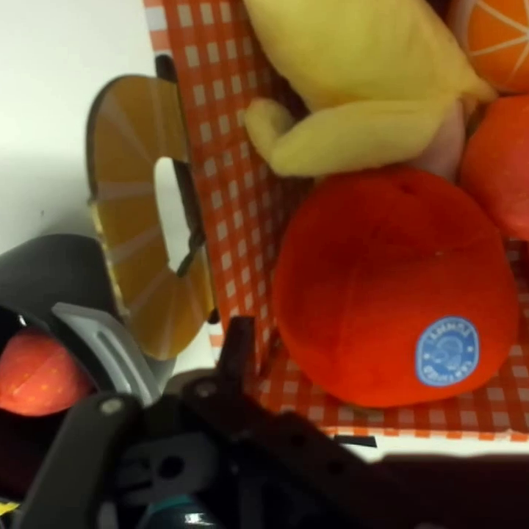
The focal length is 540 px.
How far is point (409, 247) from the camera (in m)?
0.151
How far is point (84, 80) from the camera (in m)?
0.249
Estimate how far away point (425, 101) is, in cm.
17.0
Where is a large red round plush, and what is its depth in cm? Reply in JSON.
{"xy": [397, 311], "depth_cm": 15.0}
